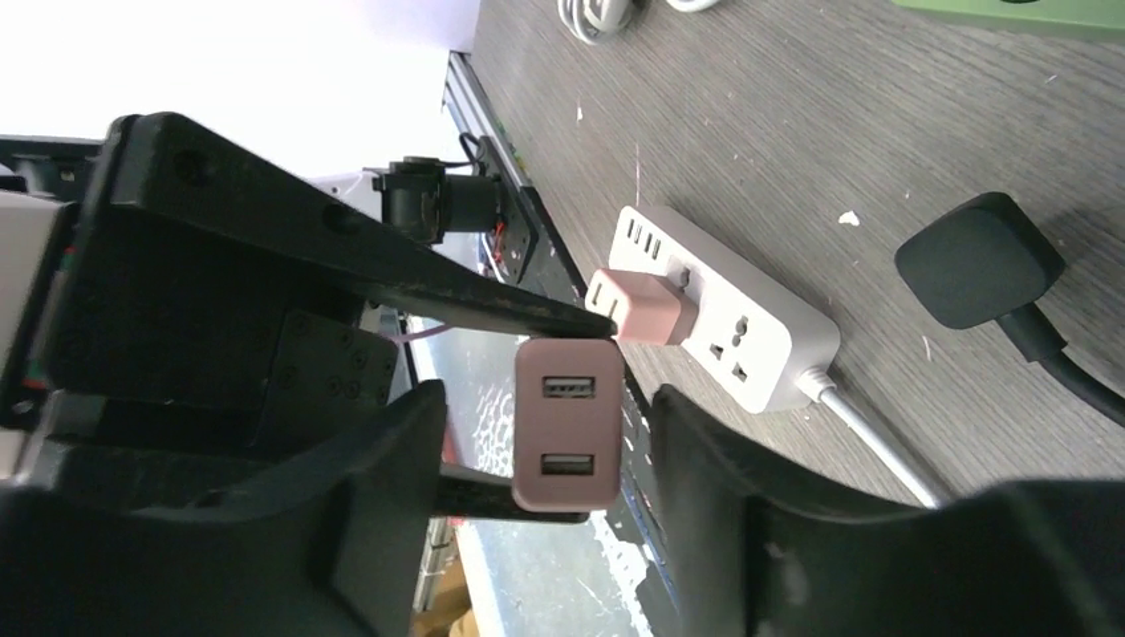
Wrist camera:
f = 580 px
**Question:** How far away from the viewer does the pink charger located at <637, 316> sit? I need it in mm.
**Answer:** Estimated at 285 millimetres.

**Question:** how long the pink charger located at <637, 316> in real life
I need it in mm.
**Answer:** About 59 millimetres, I think.

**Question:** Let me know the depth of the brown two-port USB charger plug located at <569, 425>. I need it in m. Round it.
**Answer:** That's 0.13 metres.

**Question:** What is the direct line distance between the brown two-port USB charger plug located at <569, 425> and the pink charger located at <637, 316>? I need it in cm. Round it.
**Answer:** My estimate is 16 centimetres.

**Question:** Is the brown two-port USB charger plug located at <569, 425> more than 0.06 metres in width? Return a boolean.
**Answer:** false

